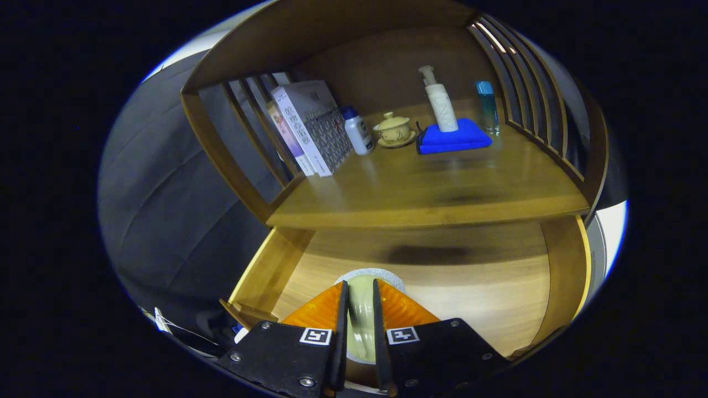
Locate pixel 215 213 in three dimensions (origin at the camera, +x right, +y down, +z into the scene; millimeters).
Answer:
(-671, 36, 650)

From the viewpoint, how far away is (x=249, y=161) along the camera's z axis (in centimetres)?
31.4

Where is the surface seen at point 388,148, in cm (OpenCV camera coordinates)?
(6.5, -14.6, 38.1)

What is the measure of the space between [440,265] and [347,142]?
37.6 cm

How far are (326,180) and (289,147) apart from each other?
0.14 metres

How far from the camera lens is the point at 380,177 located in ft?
0.97

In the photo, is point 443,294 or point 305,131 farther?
point 305,131

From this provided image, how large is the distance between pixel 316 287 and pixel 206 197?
28.42 inches

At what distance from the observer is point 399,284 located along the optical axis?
160 mm

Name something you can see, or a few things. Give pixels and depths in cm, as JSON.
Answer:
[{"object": "pale green cup", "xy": [360, 309], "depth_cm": 11.9}, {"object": "countertop", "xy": [432, 188], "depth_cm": 22.9}, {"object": "blue cloth", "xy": [454, 139], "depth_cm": 28.0}, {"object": "open drawer", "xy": [464, 288], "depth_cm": 19.9}]

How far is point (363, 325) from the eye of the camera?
0.11m

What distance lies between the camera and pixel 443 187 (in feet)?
0.73

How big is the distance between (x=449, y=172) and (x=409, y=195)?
0.08 metres

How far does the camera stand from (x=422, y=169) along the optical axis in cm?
27.1

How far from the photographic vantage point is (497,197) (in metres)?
0.17

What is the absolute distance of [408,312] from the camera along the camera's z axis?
8.9 cm

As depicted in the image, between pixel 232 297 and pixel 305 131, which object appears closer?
pixel 232 297

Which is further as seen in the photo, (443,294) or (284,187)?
(284,187)
